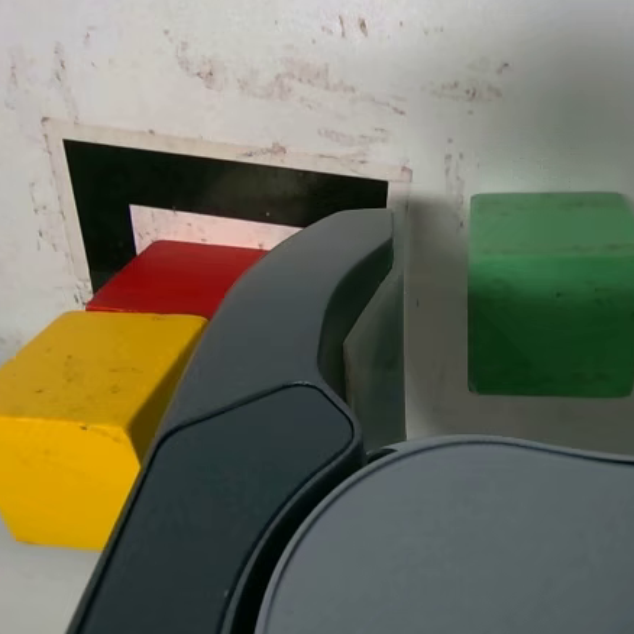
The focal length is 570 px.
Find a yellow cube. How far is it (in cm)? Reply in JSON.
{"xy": [67, 417], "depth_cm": 11.3}
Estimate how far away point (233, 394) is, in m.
0.08
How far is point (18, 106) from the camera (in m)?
0.17
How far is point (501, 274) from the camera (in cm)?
11.7
